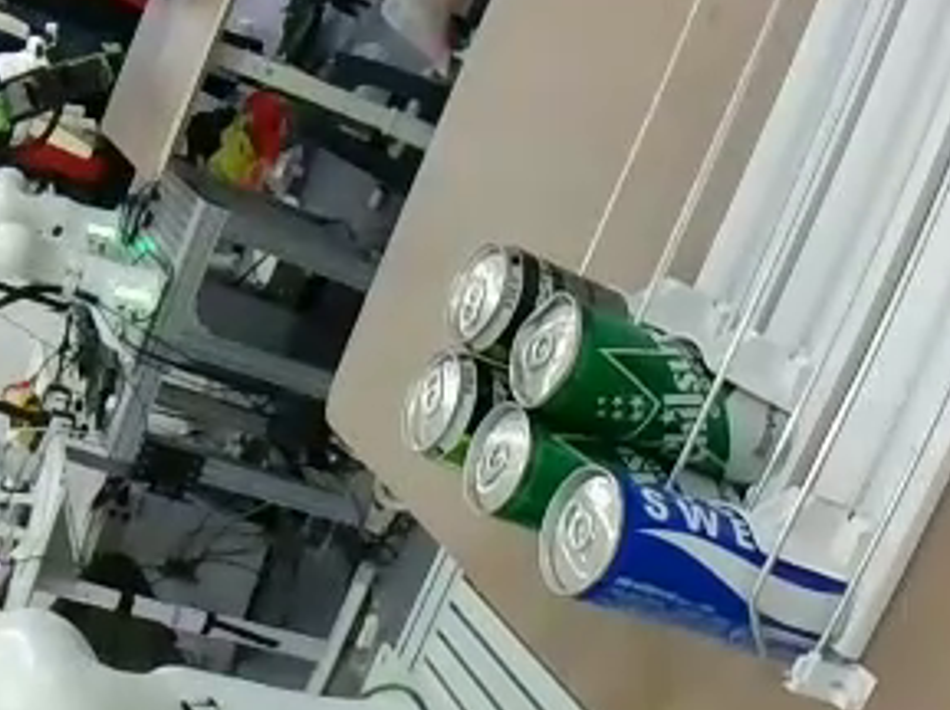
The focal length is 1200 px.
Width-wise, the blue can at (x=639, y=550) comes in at five centimetres.
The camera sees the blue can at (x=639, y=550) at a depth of forty-four centimetres.
